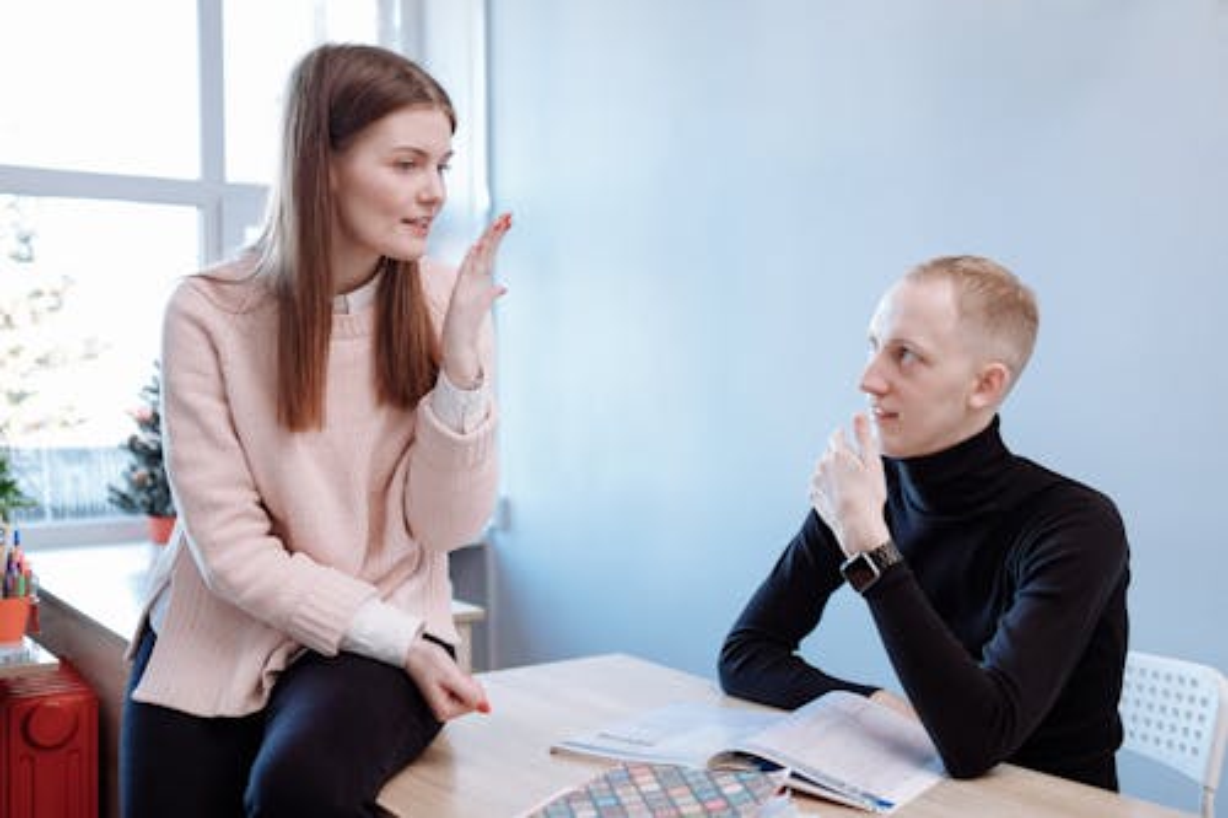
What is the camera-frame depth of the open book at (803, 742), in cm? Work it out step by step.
Edge pixels: (566, 737), (910, 801)
Actual size across the view ≈ 34.9 cm
Apparent size = √((910 - 566)² + (801 - 737)²) = 350 px
Focal length ≈ 1290 px
Depth = focal length × actual size / apparent size = 1290 × 34.9 / 350 = 128.6 cm
